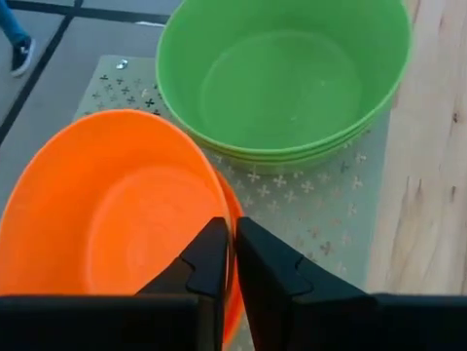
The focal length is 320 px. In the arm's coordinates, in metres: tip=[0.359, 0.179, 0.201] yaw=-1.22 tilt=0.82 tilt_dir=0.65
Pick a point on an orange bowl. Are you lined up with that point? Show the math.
Orange bowl: at (109, 224)
Where the gripper would land, going straight down: (286, 288)
Offset right in the image ≈ -0.068 m
Offset up in the image ≈ 0.016 m
Image right, in the arm's axes = (cos(yaw), sin(yaw)) = (cos(-1.22), sin(-1.22)) = (0.344, -0.939)
Image up, in the arm's axes = (-sin(yaw), cos(yaw)) = (0.939, 0.344)
Move = offset right * image right + offset up * image up = -0.068 * (0.344, -0.939) + 0.016 * (0.939, 0.344) = (-0.008, 0.069) m
Target = tip + move = (0.359, 0.179) + (-0.008, 0.069) = (0.351, 0.248) m
Length of the move = sqrt((-0.008)^2 + 0.069^2) = 0.069 m
Lined up (within 0.02 m)? 0.069 >= 0.02, so no
